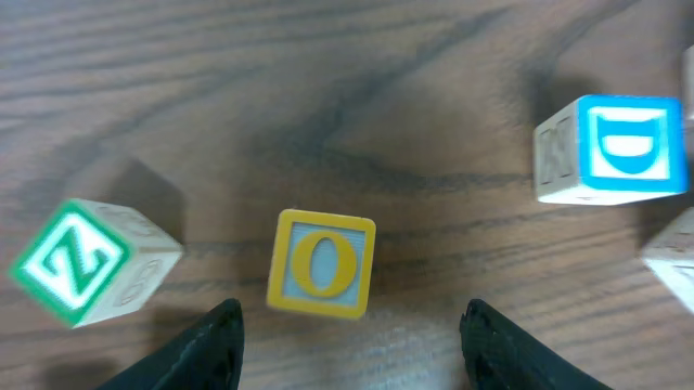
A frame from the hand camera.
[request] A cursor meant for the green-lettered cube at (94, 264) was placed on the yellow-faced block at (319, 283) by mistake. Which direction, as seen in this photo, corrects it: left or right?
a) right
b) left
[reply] b
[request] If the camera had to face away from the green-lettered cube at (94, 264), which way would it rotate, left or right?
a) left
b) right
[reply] b
